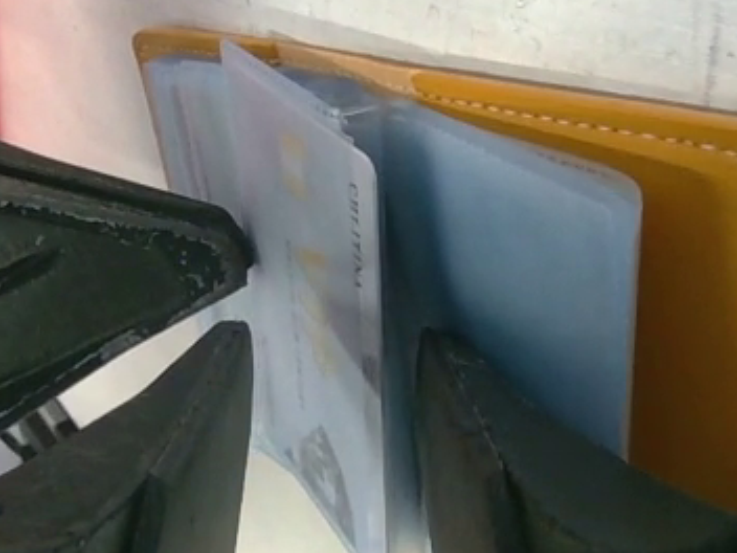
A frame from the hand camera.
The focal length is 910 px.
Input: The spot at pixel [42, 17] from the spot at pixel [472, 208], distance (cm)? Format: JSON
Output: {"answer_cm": 20}
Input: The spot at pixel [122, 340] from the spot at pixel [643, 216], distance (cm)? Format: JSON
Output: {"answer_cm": 11}
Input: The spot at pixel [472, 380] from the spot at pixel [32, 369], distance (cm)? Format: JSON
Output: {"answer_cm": 10}
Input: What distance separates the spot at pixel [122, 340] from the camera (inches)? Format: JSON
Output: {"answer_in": 7}
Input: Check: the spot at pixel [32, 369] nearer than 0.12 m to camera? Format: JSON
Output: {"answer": false}
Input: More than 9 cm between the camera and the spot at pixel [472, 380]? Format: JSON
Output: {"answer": true}
